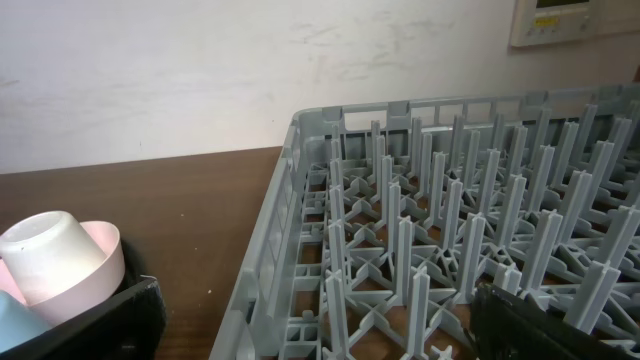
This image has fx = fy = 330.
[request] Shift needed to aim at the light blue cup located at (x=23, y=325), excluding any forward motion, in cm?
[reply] left: 21.0 / down: 12.0
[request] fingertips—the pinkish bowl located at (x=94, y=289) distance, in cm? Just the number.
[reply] 31.2
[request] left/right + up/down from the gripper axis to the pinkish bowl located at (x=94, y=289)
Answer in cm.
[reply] left: 21.6 / down: 15.5
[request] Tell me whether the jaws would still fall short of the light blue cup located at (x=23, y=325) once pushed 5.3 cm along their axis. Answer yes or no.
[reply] yes
